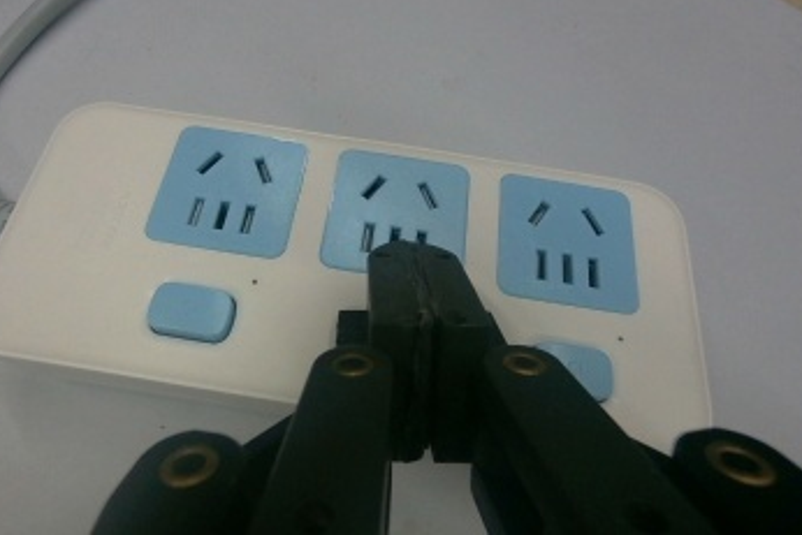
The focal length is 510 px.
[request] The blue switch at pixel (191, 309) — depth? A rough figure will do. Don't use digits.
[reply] Four inches
